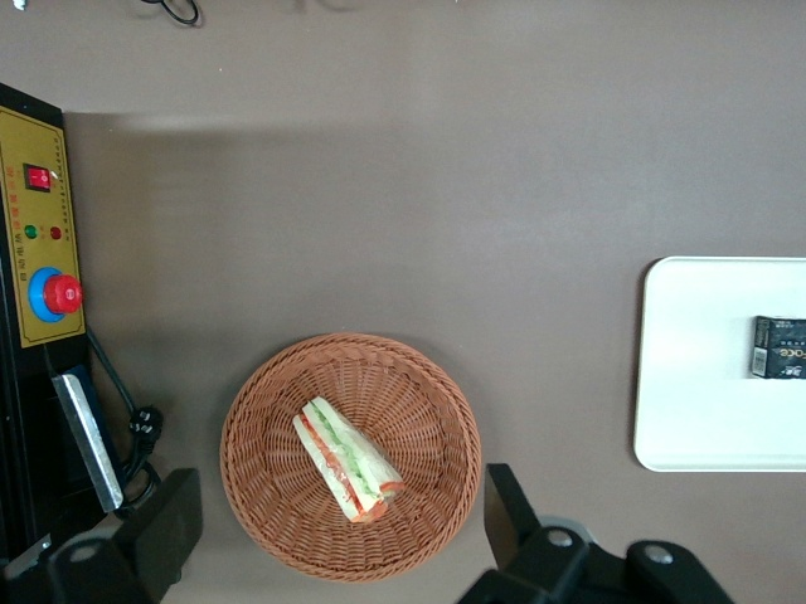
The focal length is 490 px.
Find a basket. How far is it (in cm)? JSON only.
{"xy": [428, 391], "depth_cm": 57.7}
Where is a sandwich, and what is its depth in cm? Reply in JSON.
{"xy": [346, 459], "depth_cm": 50.8}
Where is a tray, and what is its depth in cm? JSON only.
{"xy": [705, 365], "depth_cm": 59.4}
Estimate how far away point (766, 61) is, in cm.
55.7
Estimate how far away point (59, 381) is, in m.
0.482
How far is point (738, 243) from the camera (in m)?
0.579
